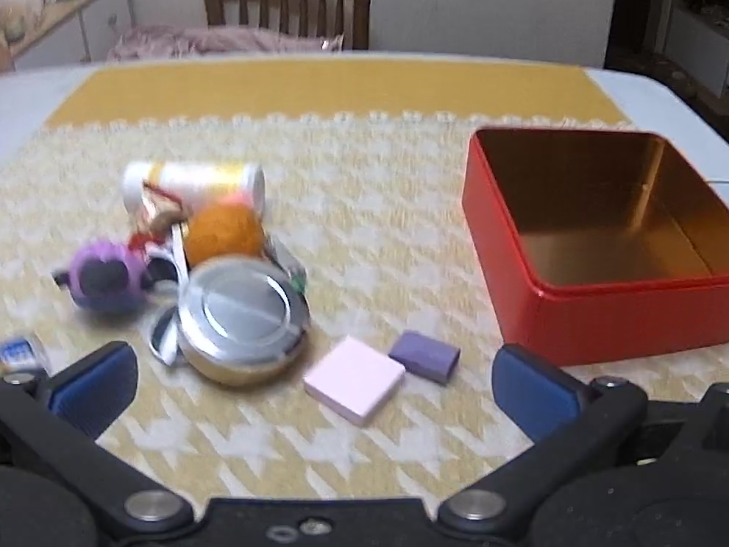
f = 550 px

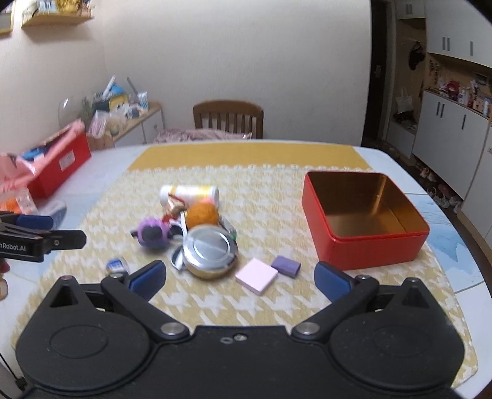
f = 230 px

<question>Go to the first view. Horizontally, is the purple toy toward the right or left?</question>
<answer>left</answer>
